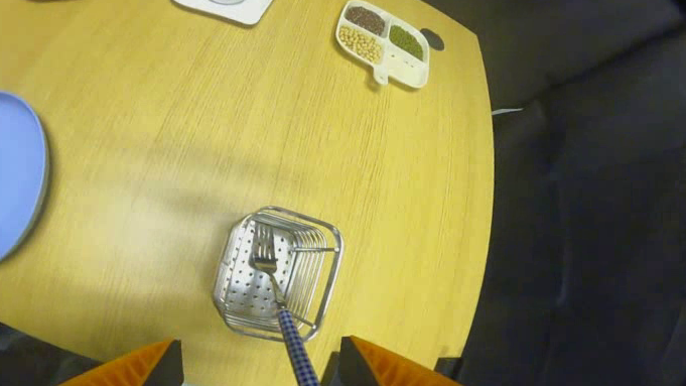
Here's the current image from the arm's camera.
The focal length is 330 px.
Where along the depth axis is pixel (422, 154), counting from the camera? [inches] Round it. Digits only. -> 17
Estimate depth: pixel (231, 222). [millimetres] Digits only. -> 288
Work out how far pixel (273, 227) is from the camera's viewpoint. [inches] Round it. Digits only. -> 11
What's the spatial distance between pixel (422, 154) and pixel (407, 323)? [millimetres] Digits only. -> 241
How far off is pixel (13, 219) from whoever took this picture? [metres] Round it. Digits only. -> 0.18
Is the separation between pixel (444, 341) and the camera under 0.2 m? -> no
